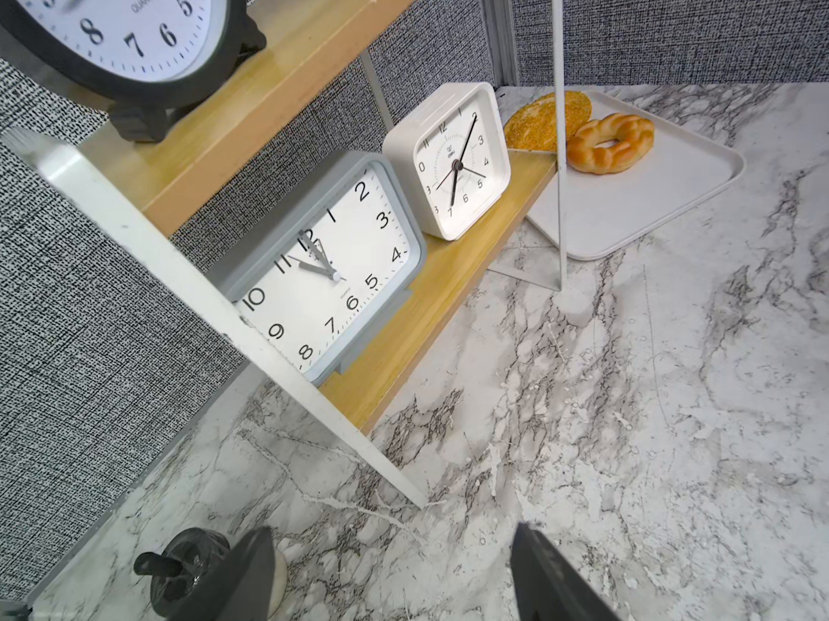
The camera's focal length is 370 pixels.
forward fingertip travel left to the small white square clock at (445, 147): 238 mm.
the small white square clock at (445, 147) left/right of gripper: Right.
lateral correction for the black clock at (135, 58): 107 mm to the left.
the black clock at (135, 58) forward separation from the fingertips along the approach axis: 130 mm.
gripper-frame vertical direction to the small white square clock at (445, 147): Up.
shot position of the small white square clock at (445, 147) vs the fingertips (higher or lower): Higher.
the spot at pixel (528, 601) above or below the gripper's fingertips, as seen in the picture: Below.
